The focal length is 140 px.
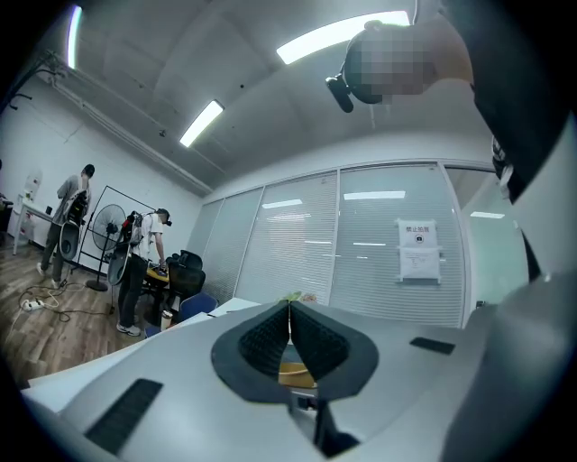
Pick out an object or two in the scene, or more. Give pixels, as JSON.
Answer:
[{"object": "notice", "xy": [420, 253]}]

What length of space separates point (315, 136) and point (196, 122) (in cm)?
194.5

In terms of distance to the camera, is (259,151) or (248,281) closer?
(248,281)

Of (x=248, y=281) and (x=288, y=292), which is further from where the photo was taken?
(x=248, y=281)

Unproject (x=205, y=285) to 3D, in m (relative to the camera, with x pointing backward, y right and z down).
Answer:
(-2.107, -1.492, 0.967)

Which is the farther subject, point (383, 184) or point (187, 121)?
point (187, 121)

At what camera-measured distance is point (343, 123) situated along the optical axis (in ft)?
5.620

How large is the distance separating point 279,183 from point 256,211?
1.753 feet

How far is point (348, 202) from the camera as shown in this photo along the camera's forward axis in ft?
4.221

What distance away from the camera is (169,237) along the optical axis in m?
2.799

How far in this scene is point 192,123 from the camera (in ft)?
5.156

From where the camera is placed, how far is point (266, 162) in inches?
92.54

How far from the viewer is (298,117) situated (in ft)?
6.587

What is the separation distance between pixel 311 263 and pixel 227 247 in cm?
145.2

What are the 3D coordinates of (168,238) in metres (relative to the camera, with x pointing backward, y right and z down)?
(-2.779, -3.057, 0.185)

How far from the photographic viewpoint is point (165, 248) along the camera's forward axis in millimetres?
2710

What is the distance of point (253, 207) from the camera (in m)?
2.064

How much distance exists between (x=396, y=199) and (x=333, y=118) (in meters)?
1.860
